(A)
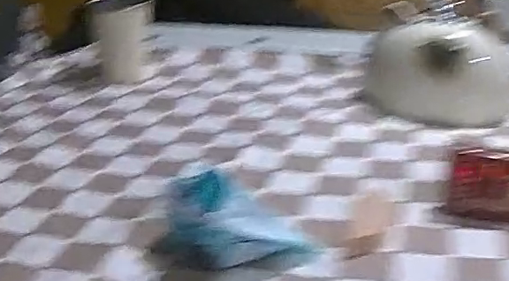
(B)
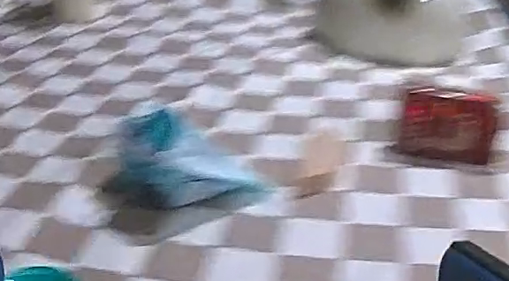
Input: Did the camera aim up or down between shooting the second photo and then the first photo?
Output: Up
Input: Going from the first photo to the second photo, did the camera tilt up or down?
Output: Down
